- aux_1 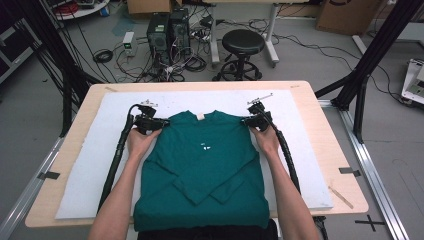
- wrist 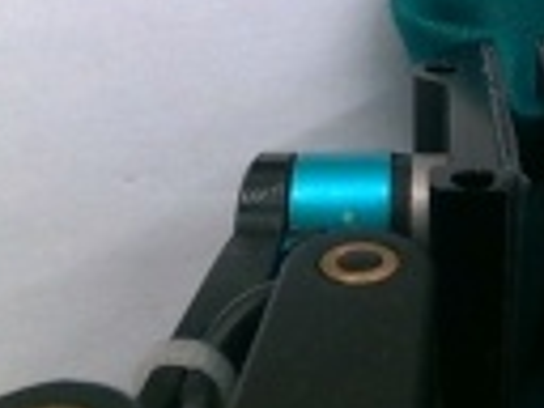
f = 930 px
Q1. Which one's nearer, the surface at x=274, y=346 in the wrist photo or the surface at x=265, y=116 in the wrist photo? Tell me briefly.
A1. Going with the surface at x=274, y=346 in the wrist photo.

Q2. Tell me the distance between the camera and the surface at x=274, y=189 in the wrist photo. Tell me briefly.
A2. Roughly 8.7 centimetres.

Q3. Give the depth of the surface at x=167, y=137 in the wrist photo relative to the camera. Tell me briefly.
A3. 11.3 centimetres.

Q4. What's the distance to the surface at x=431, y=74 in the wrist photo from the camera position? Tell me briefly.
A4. About 9.2 centimetres from the camera.

